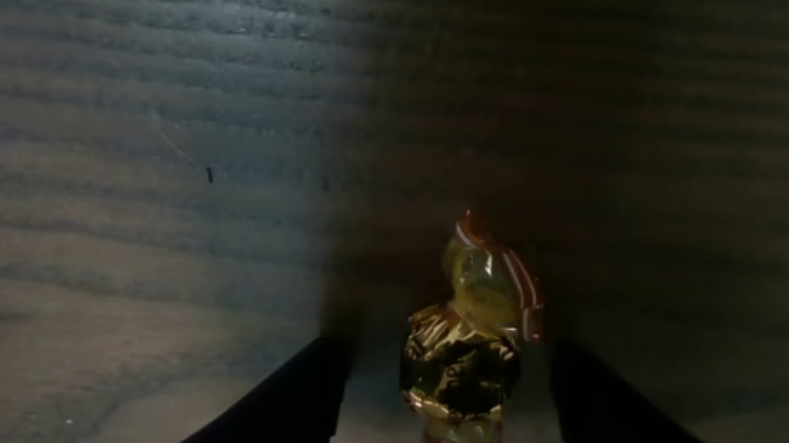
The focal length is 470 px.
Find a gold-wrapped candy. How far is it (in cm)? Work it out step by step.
Position in the image: (472, 332)
Edges: (410, 317), (520, 358)
Size in pixels = √((520 − 410)² + (358 − 317)²) = 117 px
Real size ≈ 2.0 cm
Depth = focal length × real size ÷ size in pixels = 470 × 2.0 ÷ 117 = 8.0 cm
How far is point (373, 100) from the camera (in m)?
0.074
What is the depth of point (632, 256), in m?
0.087
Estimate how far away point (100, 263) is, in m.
0.086
